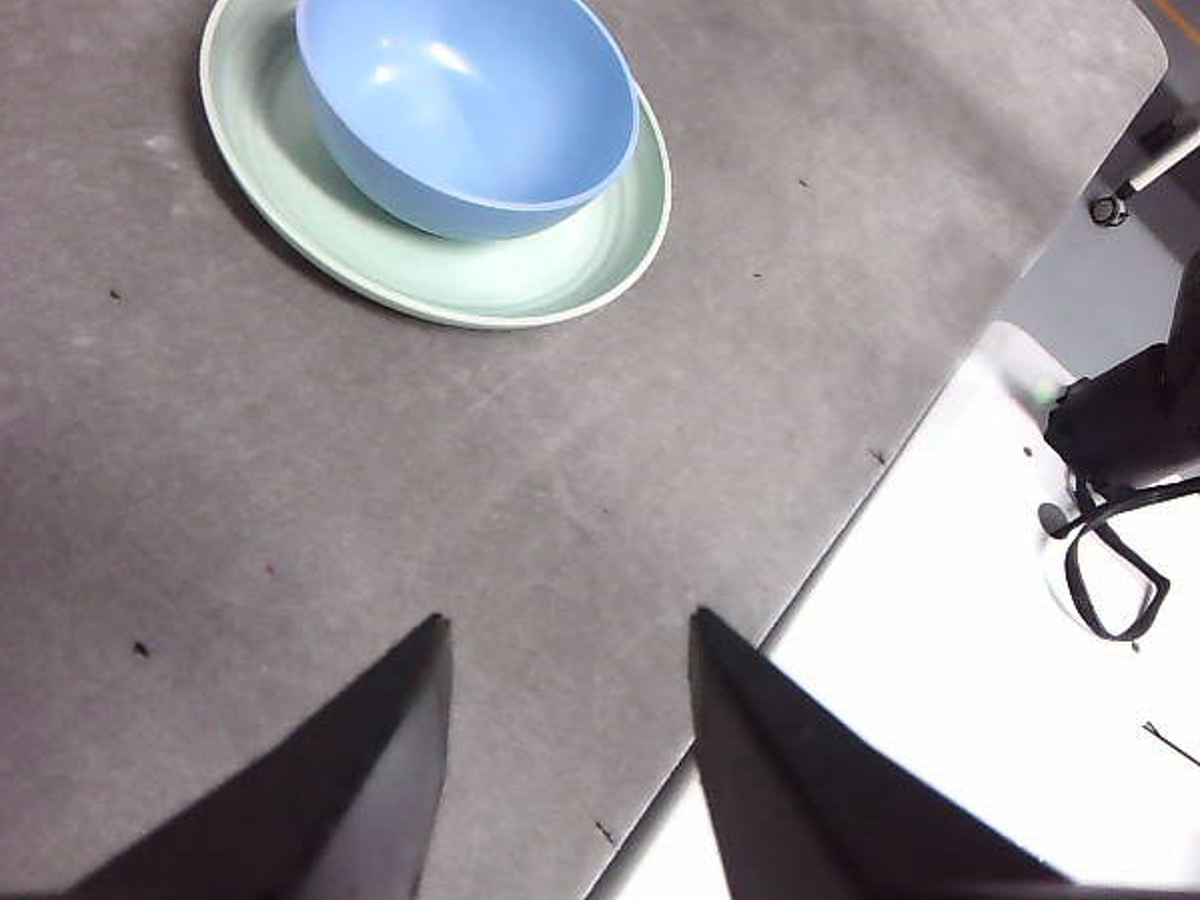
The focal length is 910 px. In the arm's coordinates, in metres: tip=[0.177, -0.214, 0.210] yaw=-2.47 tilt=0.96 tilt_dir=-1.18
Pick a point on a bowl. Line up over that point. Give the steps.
Bowl: pixel (459, 81)
Where the gripper would land: (353, 827)
Offset right in the image ≈ 0.006 m
Offset up in the image ≈ 0.307 m
Image right, in the arm's axes = (cos(yaw), sin(yaw)) = (cos(-2.47), sin(-2.47)) = (-0.783, -0.622)
Image up, in the arm's axes = (-sin(yaw), cos(yaw)) = (0.622, -0.783)
Move = offset right × image right + offset up × image up = 0.006 × (-0.783, -0.622) + 0.307 × (0.622, -0.783) = (0.186, -0.244) m
Target = tip + move = (0.177, -0.214) + (0.186, -0.244) = (0.363, -0.458) m
Length of the move = √(0.186² + (-0.244)²) = 0.307 m
Lined up before the move (within 0.02 m)? 0.307 ≥ 0.02, so no
